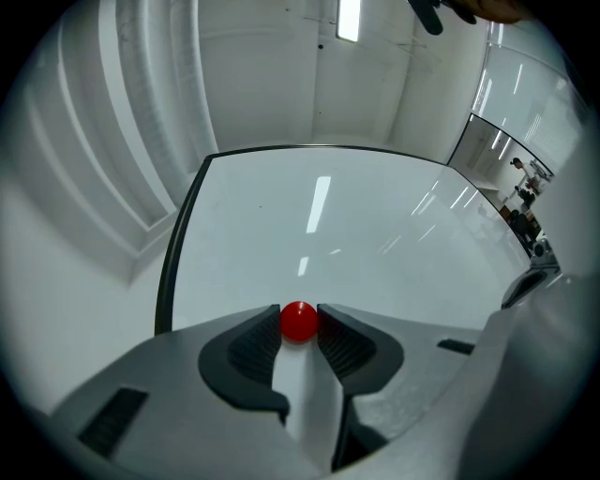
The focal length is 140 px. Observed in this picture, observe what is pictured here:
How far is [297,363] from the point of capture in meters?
0.091

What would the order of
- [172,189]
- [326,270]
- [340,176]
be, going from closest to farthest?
1. [326,270]
2. [340,176]
3. [172,189]

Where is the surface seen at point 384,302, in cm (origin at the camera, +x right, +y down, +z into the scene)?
(8.6, 6.6, 12.2)

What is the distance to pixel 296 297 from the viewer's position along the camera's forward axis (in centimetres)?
12.9

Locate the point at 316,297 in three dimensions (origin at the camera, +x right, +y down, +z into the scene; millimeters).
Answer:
(17, 61, 134)

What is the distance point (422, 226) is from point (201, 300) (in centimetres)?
31.9

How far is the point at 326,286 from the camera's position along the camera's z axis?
133 millimetres

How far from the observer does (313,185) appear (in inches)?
9.26

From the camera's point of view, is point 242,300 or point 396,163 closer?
point 242,300

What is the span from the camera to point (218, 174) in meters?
0.249

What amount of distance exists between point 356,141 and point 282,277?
278.7 centimetres

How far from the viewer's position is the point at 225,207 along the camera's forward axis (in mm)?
192

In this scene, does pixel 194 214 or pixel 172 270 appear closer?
pixel 172 270

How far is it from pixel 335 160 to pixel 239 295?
330 millimetres

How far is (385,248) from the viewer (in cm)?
16.2

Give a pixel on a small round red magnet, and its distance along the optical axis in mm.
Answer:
(298,321), 98 mm

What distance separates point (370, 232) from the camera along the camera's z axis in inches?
6.96

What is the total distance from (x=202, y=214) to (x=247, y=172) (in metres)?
0.122
